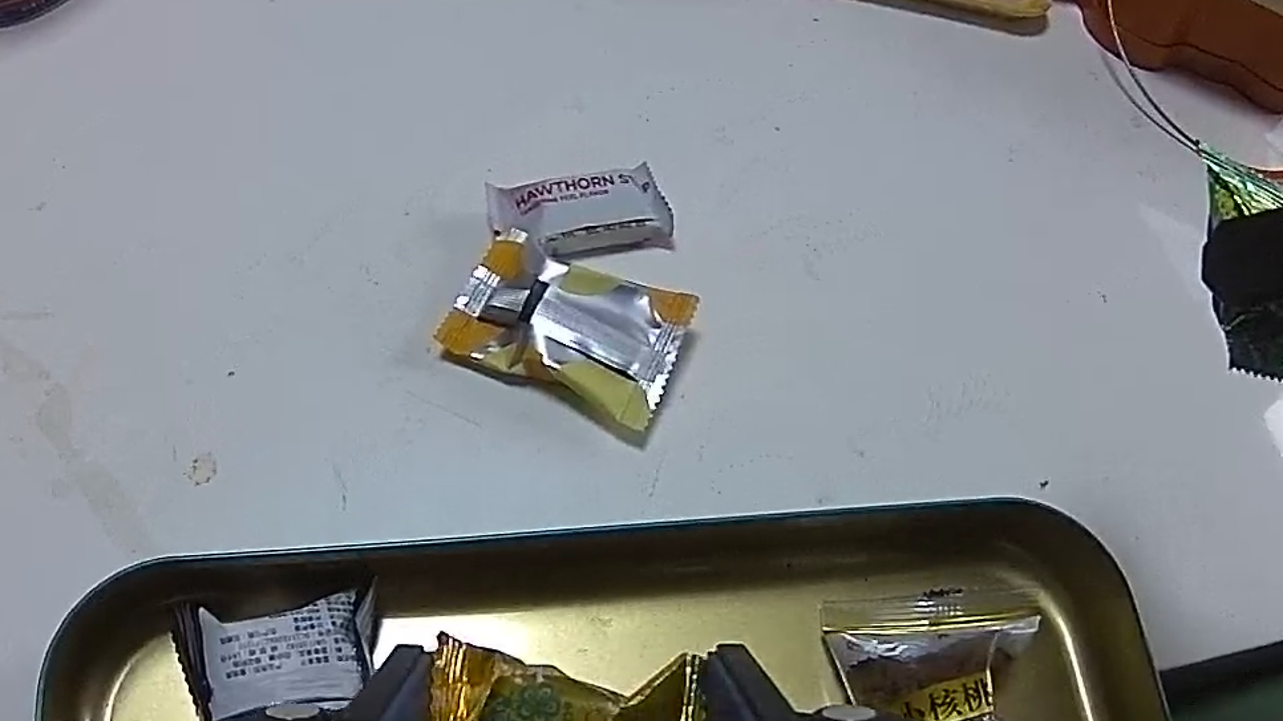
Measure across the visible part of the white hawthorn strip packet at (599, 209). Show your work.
Actual size ≈ 6.5 cm
Edge pixels: (491, 222), (669, 202)
Size in the image = √((669 - 491)² + (222 - 202)²) = 179 px
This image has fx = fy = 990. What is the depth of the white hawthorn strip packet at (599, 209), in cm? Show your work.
Distance = focal length · actual size / size in the image = 990 · 6.5 / 179 = 35.9 cm
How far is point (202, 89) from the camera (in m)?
0.390
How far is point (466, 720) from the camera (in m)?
0.147
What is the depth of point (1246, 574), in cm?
30.4
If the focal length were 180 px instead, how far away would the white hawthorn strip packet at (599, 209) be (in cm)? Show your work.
Distance = focal length · actual size / size in the image = 180 · 6.5 / 179 = 6.5 cm
